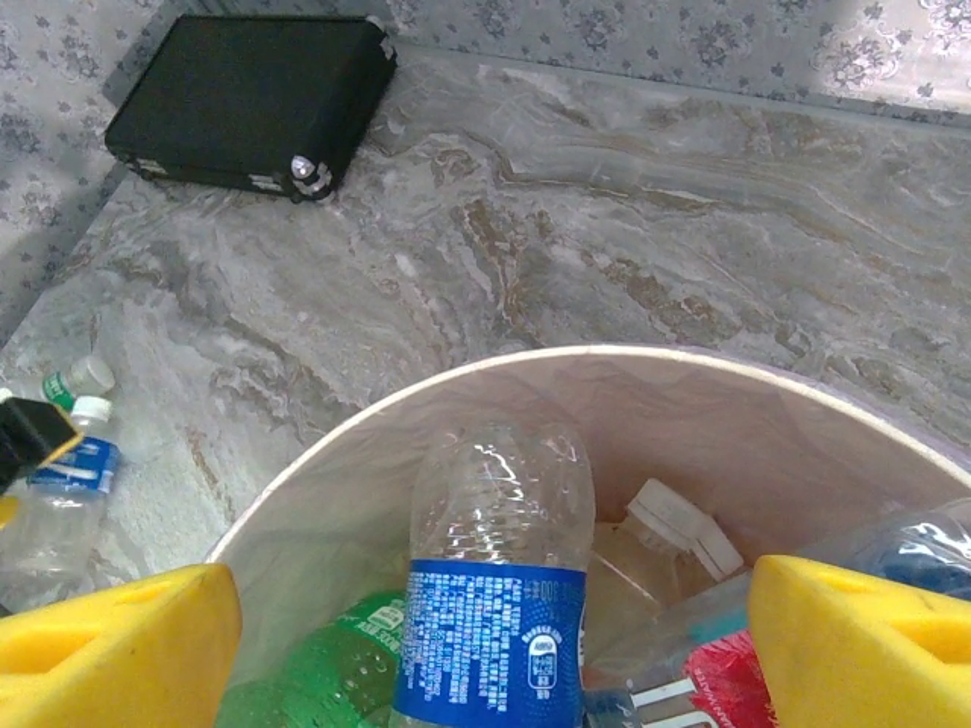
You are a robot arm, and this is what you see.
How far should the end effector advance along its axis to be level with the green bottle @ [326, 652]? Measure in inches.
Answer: ~2.9 inches
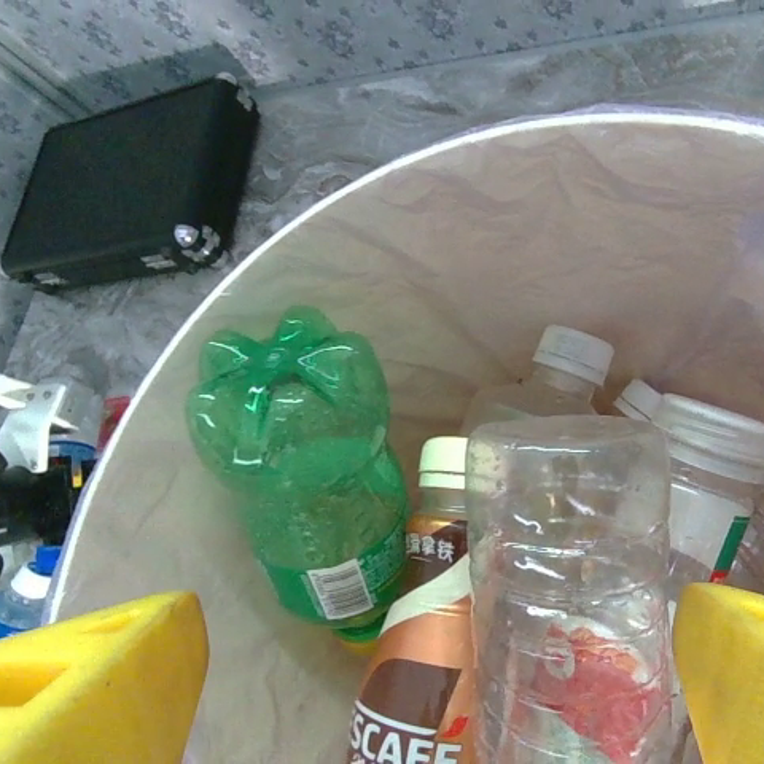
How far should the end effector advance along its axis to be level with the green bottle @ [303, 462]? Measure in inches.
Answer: ~3.4 inches
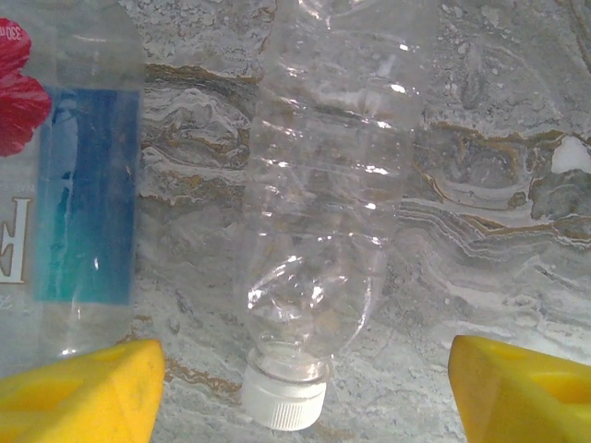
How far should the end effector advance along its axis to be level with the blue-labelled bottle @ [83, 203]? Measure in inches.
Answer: ~2.8 inches
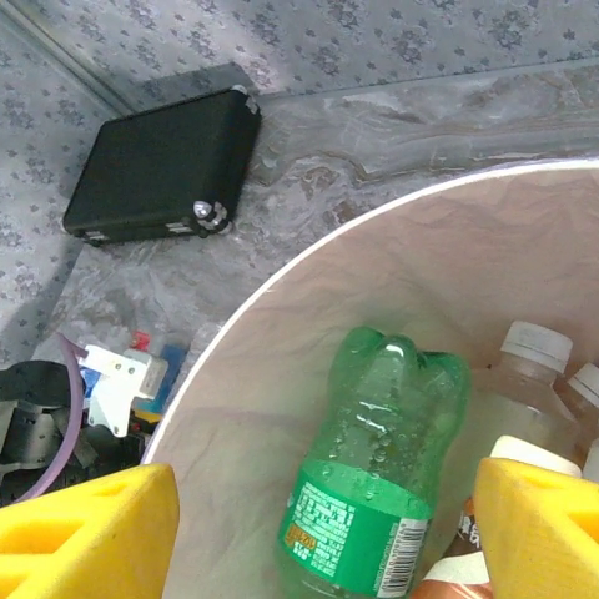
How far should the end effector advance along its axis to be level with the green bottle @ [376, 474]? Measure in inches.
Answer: ~3.0 inches
